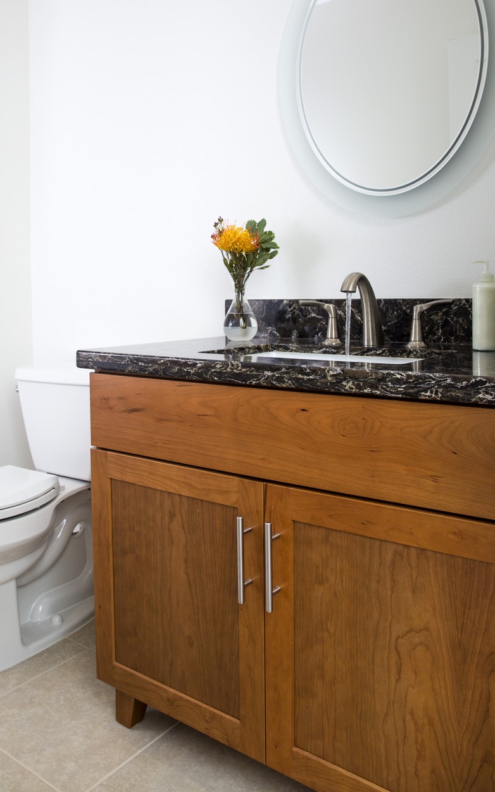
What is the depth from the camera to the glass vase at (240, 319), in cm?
146.6
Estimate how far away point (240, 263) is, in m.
1.48
